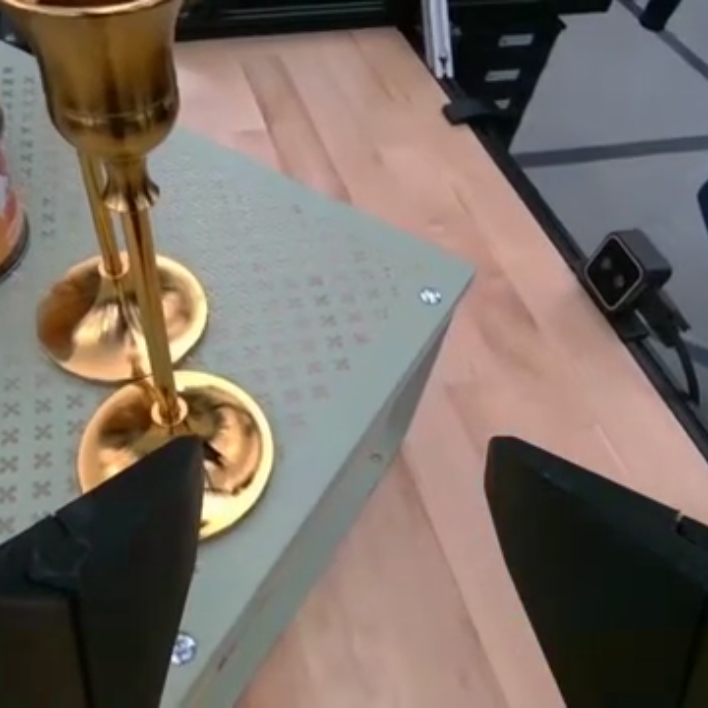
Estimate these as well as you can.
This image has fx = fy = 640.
Down or up — which way should the gripper shift in the frame to approach the gold candle stick holder seen at x=101, y=40?
Up
The gold candle stick holder seen at x=101, y=40 to the right of fingertips? Yes or no?
No
